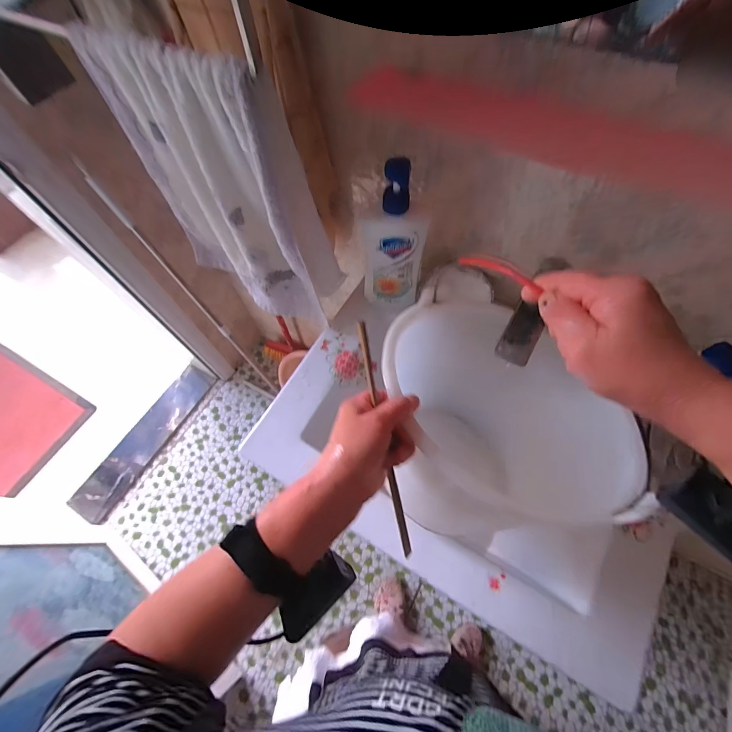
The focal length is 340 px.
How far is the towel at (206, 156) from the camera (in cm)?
49.8
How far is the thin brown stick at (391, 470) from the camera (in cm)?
33.0
